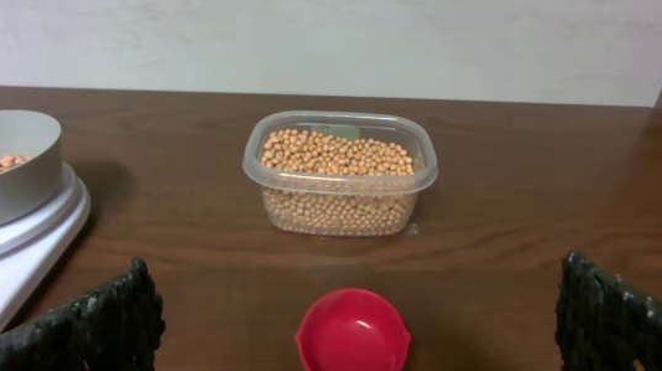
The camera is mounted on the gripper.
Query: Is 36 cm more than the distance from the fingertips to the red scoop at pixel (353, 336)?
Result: Yes
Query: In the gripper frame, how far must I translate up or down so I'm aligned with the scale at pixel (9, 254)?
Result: 11.0 cm down
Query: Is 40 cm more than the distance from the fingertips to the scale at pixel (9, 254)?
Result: Yes
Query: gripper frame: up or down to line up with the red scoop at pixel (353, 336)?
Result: Down
